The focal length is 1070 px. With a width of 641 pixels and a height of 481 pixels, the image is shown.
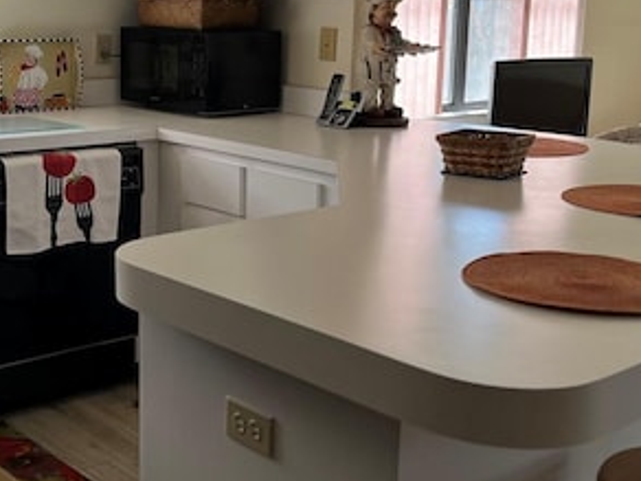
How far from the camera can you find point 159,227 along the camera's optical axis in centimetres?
364

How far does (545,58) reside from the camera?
18.1ft

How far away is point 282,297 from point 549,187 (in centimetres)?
110

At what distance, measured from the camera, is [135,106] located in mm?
4001

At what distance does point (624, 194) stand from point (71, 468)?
1.69 meters

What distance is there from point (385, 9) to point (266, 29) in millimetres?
796

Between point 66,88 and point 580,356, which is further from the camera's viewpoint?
point 66,88

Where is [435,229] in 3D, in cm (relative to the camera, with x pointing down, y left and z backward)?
(-2, -21, -204)

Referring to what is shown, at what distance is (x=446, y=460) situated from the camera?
1.58 metres

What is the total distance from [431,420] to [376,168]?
150 cm

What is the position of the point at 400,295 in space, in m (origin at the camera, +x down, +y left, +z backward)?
(0.08, -0.12, -1.60)

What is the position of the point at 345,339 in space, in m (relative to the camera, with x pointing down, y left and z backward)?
(0.13, -0.03, -1.40)

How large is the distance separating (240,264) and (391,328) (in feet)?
1.21

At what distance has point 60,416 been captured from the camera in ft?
11.2

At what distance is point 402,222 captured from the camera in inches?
82.1

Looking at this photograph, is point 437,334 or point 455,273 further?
point 455,273

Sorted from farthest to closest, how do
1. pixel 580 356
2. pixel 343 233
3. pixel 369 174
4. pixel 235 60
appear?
pixel 235 60 → pixel 369 174 → pixel 343 233 → pixel 580 356

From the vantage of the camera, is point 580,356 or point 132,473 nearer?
point 580,356

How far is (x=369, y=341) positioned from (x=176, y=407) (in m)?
0.57

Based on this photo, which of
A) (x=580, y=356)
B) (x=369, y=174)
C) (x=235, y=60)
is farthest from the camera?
(x=235, y=60)

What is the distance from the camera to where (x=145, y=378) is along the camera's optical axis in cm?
191

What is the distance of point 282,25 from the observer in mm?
4044

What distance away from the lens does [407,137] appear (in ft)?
11.0
